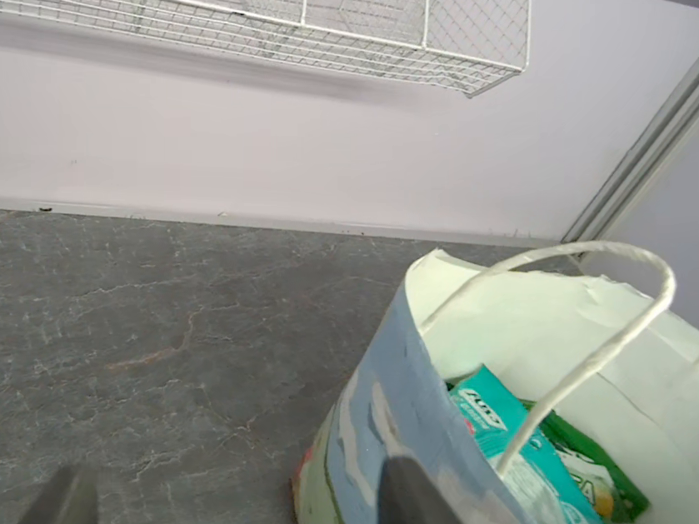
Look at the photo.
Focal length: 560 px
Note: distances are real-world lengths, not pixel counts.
> I'm wondering how far pixel (17, 209) is from pixel (305, 247).
They're about 34.6 centimetres apart.
> From the viewpoint of this shot, is pixel (585, 42) under 46 centimetres away? (yes/no)
No.
> Looking at this photo, what's the depth of pixel (305, 247)?
It's roughly 71.8 centimetres from the lens.
> How far is pixel (17, 209) beyond pixel (132, 407) as seen from the camera?
About 8.2 centimetres further away.
> What's the camera depth reading for pixel (77, 446)?
The camera is 43.8 centimetres from pixel (77, 446).
